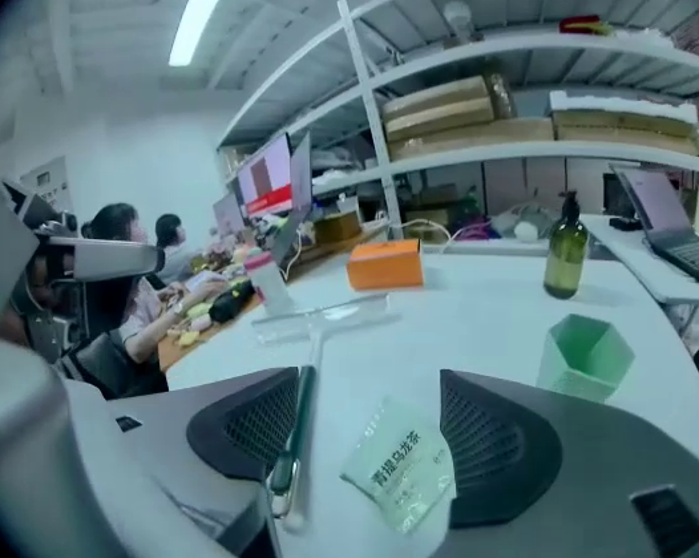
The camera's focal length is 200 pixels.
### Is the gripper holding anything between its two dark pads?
No, its jaws are open, with a pale green packet lying between the pads but not gripped.

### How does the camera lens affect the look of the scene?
It gives a wide fisheye view, with curved lines and dark corners.

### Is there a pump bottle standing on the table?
Yes, a green pump bottle with a dark top stands on the table.

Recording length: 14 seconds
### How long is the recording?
The recording is 14 seconds long.

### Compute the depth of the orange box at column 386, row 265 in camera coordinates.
Estimated at 0.408 metres.

